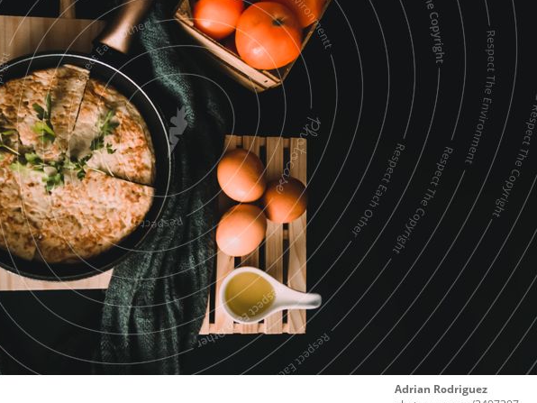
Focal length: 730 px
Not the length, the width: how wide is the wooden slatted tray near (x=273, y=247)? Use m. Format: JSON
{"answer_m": 0.104}
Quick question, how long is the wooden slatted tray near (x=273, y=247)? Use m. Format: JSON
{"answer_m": 0.231}
